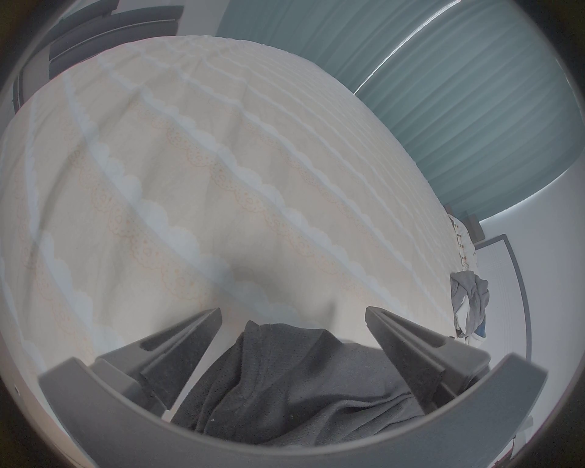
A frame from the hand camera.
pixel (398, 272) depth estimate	20.2cm
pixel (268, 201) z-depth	13.3cm
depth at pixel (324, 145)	21.8cm
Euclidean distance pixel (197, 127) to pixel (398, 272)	30.6cm
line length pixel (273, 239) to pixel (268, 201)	3.3cm
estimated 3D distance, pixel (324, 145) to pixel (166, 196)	21.6cm
